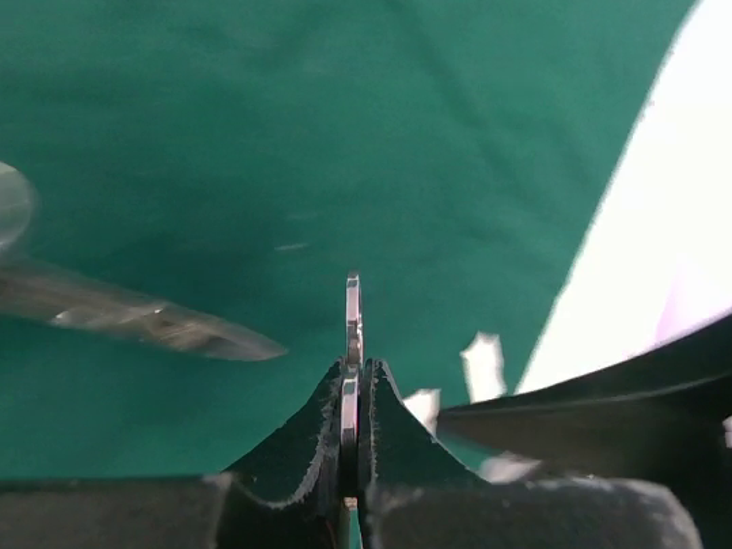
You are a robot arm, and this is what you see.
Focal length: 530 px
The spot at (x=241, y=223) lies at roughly 19.9 centimeters from the camera.
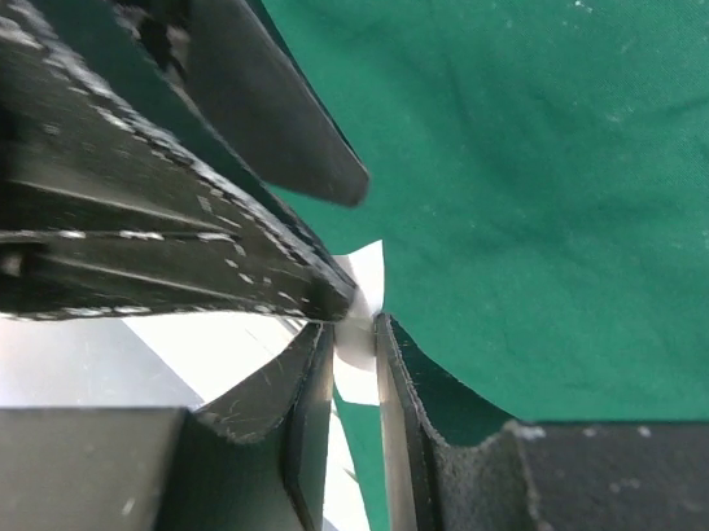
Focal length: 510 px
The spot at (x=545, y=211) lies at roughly 23.1 centimeters from the camera.
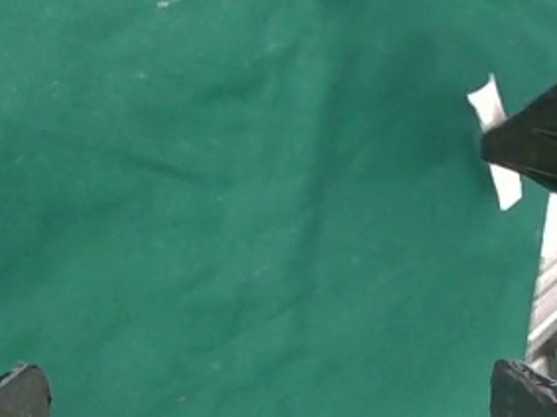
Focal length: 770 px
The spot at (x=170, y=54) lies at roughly 28.1 centimeters from the camera.
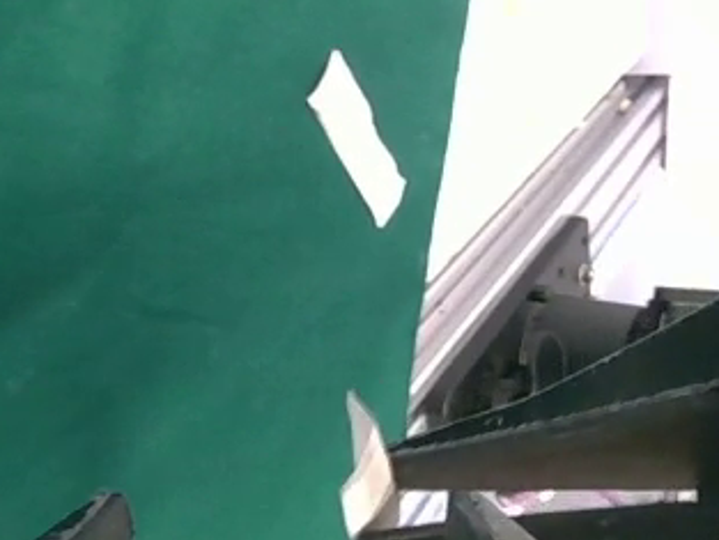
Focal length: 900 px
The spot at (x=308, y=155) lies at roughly 30.3 centimeters from the camera.
